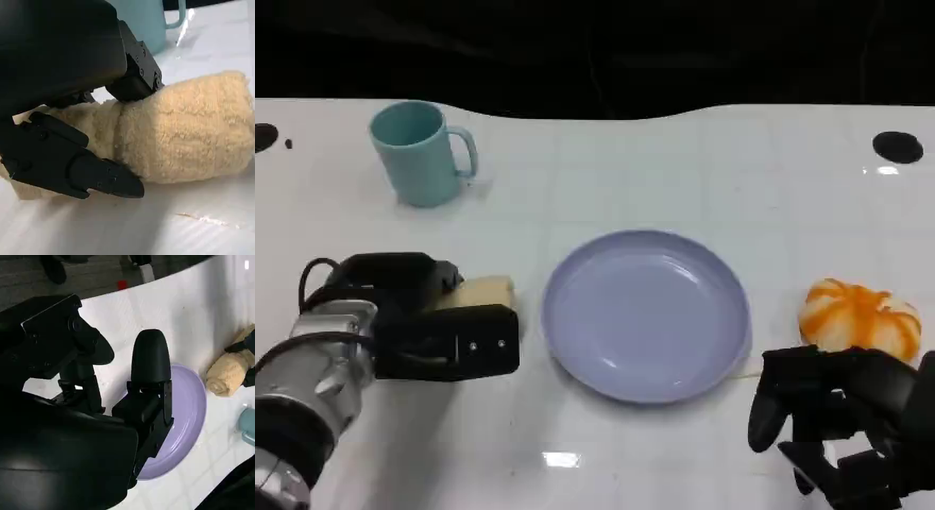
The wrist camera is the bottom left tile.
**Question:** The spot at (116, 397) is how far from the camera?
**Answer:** 32.4 cm.

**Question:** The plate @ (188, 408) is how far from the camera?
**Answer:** 40.7 cm.

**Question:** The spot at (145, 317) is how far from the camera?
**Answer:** 31.9 cm.

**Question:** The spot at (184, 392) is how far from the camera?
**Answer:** 39.2 cm.

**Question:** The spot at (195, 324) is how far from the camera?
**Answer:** 37.4 cm.

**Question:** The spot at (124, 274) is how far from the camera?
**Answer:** 104.0 cm.

